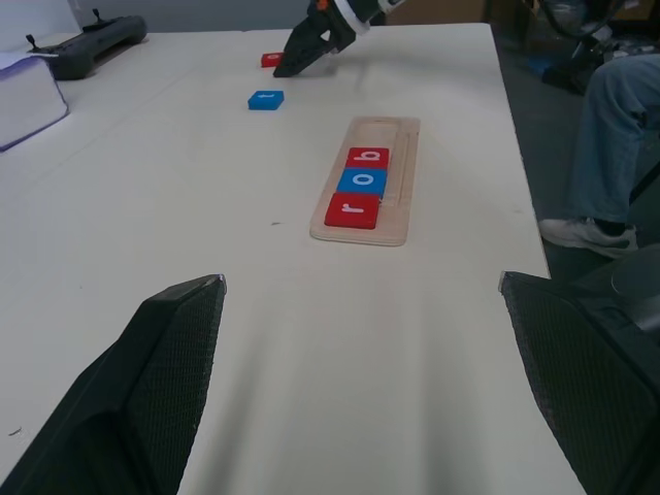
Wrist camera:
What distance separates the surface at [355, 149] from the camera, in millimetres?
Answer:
Maybe 335 millimetres.
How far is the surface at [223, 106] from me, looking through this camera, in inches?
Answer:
About 17.3 inches from the camera.
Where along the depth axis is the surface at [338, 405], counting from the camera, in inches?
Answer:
The depth is 6.8 inches.
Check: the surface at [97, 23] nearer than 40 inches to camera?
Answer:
yes
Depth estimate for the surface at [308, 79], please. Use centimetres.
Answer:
The surface at [308, 79] sits about 47.6 centimetres away.
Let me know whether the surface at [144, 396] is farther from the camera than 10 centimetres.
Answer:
no
